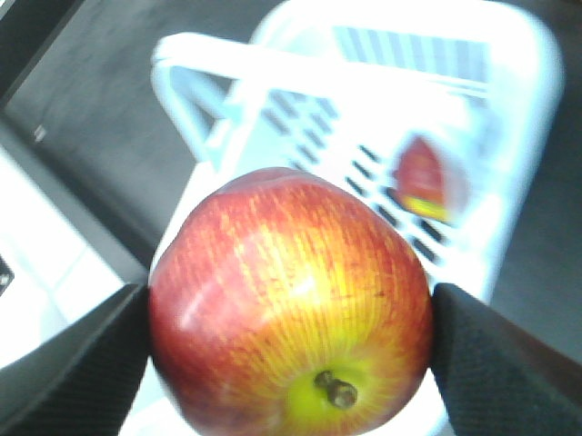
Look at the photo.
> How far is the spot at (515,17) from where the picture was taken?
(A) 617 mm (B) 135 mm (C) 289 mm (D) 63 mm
C
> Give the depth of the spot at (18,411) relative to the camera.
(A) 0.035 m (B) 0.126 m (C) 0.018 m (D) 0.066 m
D
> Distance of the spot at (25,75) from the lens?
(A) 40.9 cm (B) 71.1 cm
B
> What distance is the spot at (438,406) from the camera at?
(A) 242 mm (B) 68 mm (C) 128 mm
A
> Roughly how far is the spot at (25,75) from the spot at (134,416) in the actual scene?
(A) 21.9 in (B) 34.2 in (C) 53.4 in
A
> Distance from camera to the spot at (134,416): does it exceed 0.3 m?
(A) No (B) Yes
B
